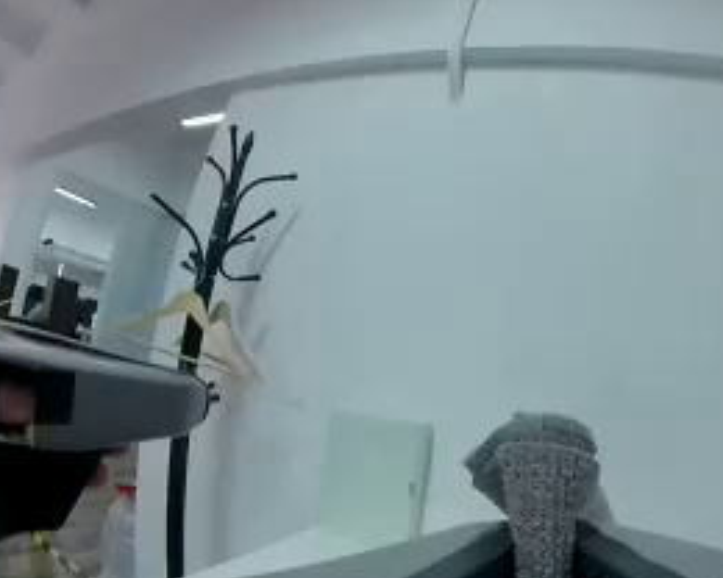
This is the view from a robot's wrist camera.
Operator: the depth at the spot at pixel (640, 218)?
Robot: 873 mm
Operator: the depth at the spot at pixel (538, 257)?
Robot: 994 mm
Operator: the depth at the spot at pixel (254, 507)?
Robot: 1288 mm
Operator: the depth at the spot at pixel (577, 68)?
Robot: 1073 mm
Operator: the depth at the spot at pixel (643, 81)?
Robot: 952 mm
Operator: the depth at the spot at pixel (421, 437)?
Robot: 965 mm
